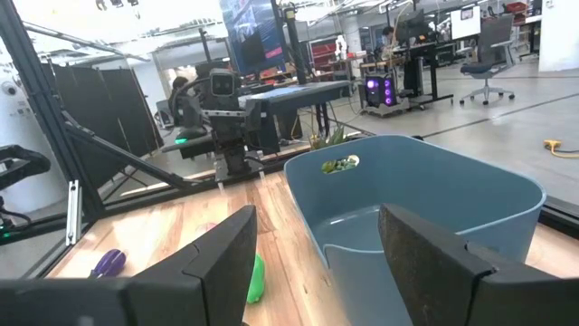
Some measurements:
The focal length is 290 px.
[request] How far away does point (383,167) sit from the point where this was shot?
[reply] about 45.9 cm
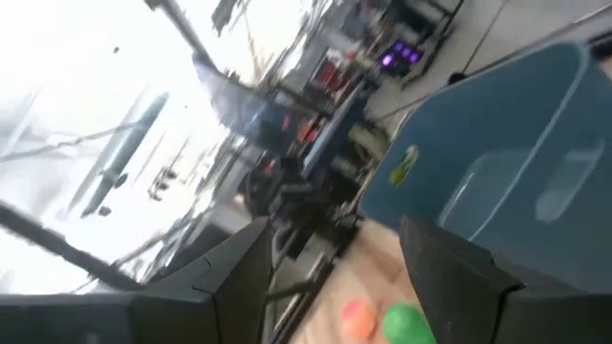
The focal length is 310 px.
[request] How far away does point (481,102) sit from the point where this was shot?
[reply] about 35.6 cm
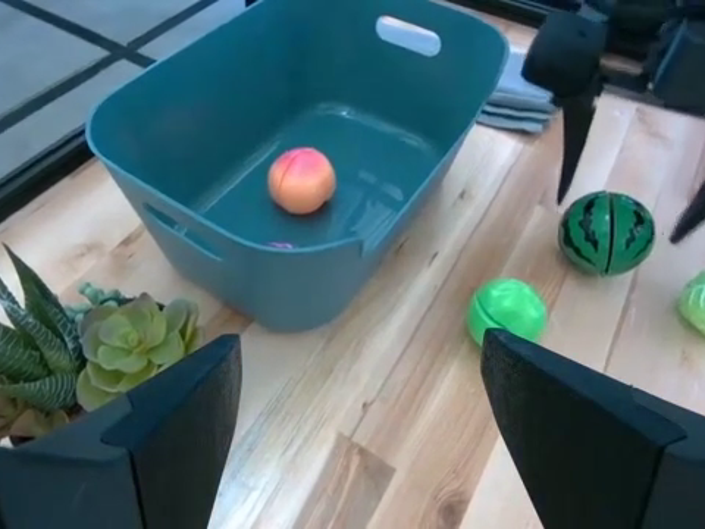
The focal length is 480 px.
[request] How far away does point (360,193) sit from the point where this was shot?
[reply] about 41.7 cm
